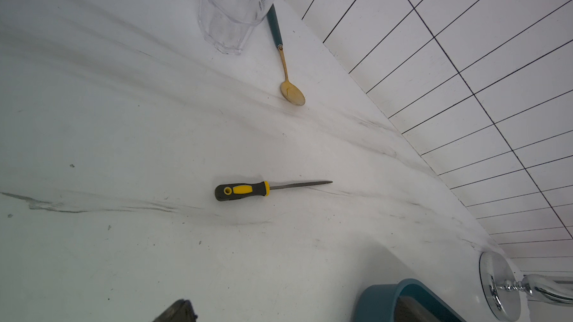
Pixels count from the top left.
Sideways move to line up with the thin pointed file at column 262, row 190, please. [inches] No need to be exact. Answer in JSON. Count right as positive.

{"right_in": -1}

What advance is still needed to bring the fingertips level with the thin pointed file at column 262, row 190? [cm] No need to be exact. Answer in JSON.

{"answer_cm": 16}

